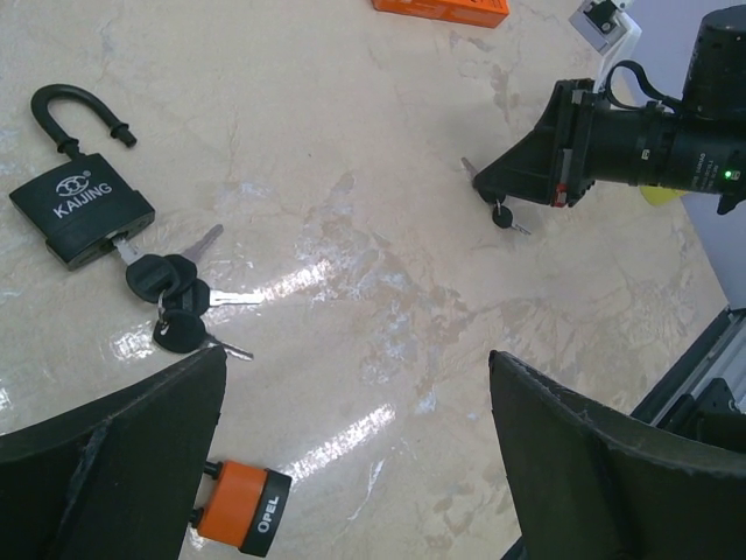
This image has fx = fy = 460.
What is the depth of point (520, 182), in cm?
40.7
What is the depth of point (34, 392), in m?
0.241
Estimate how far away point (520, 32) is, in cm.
55.7
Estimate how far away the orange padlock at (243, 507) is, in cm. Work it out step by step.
Real size ~ 4.2 cm
Endpoints: (210, 498), (281, 517)
Apparent size = sqrt((281 - 210)**2 + (517 - 498)**2) = 73 px
Depth = focal length * real size / apparent size = 460 * 4.2 / 73 = 26.5 cm
